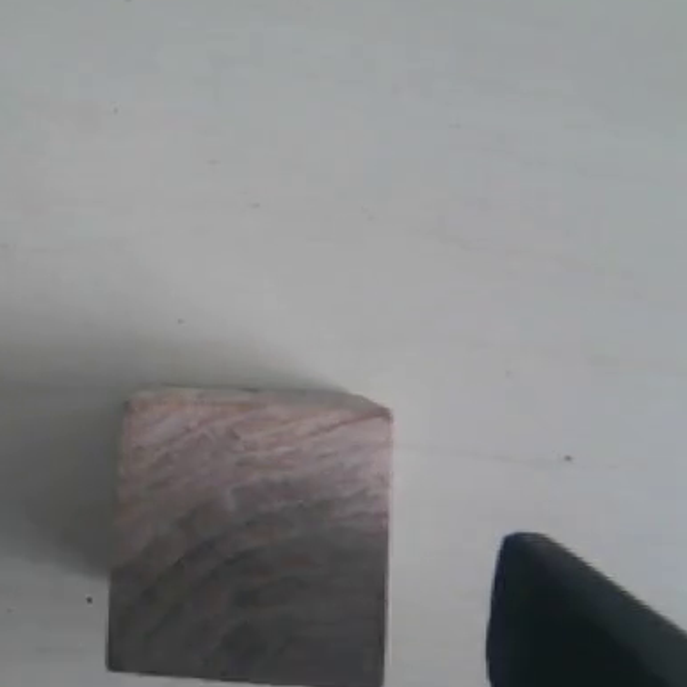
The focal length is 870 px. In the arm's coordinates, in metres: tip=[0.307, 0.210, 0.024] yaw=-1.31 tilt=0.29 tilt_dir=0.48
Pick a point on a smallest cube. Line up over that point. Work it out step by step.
Smallest cube: at (251, 536)
Spot straight below the gripper: (229, 599)
Gap right in the picture ≈ 0.003 m
Gap up in the picture ≈ 0.010 m
Picture right, in the arm's axes = (cos(yaw), sin(yaw)) = (cos(-1.31), sin(-1.31)) = (0.258, -0.966)
Picture up, in the arm's axes = (-sin(yaw), cos(yaw)) = (0.966, 0.258)
Move = gap right · picture right + gap up · picture up = 0.003 · (0.258, -0.966) + 0.010 · (0.966, 0.258) = (0.010, 0.000) m
Target = tip + move = (0.307, 0.210) + (0.010, 0.000) = (0.317, 0.210) m
Length of the move = √(0.010² + 0.000²) = 0.010 m
Lined up before the move (within 0.02 m)? 0.010 < 0.02, so yes
